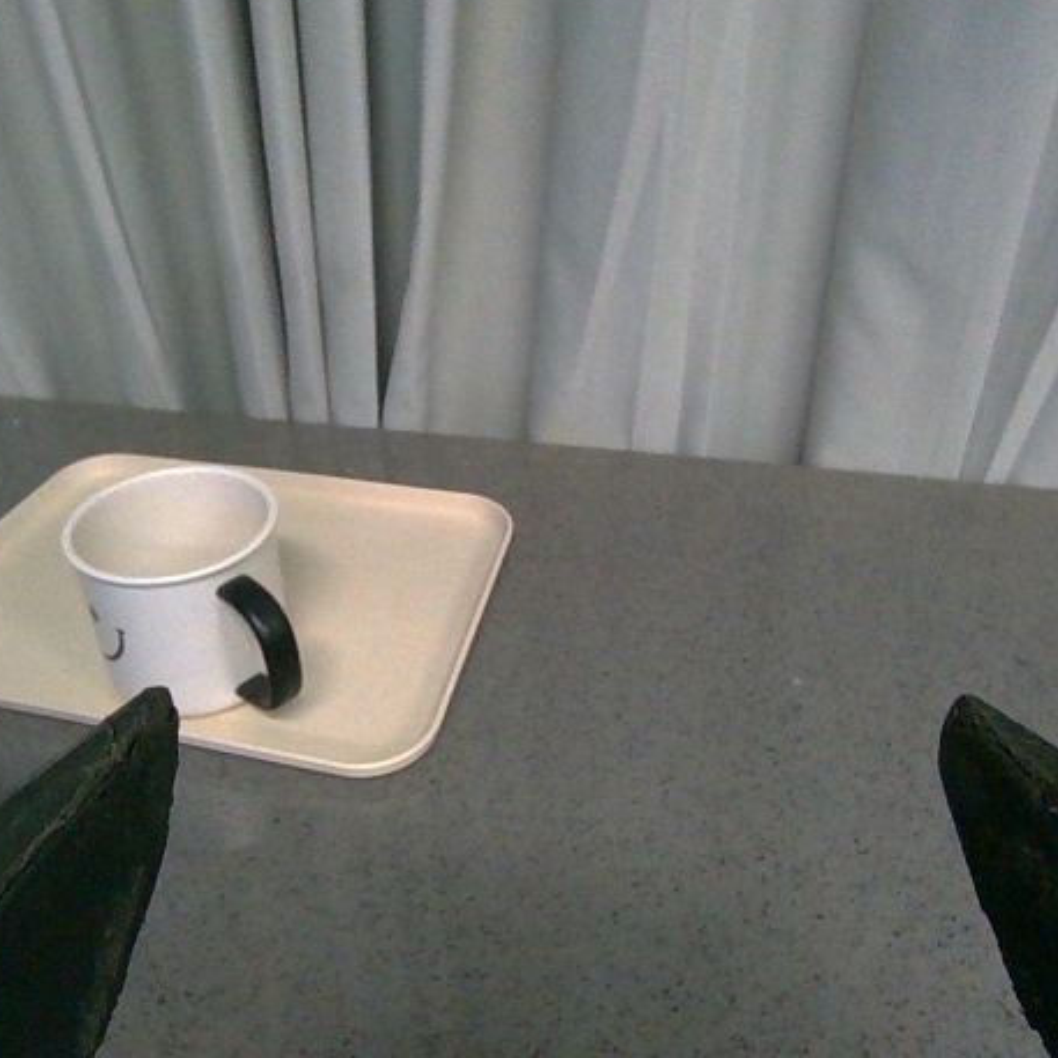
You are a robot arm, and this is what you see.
Do you know how wide the mug is, in centimeters? -> Around 8.4cm.
Which of the plate and the mug is the camera farther from? -> The plate.
How big is the mug along its longest side, in centimeters? -> Around 11.9cm.
Based on this photo, what's the distance between the mug at (x=172, y=586) and the plate at (x=392, y=619), in centimeters? -> Around 14.1cm.
